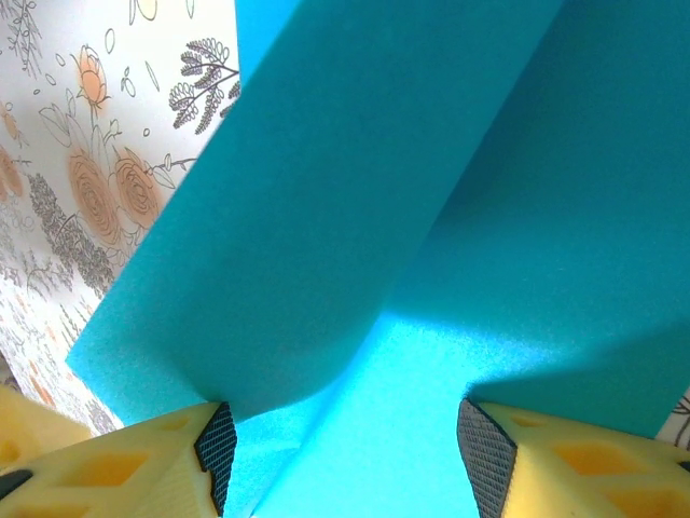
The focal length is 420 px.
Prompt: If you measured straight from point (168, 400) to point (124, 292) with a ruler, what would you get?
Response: 2.6 cm

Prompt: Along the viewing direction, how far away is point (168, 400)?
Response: 8.9 cm

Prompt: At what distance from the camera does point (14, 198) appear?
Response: 25.0 cm

